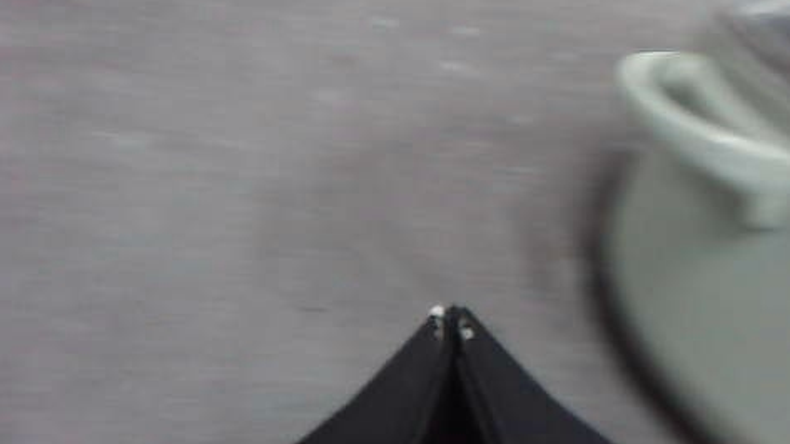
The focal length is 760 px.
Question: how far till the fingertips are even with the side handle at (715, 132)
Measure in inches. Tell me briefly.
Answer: 3.5 inches from the fingertips.

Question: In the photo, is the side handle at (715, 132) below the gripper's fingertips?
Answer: No.

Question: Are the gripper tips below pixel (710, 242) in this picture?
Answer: Yes.

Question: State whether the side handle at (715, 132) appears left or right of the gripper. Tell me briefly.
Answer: Going by the photo, right.

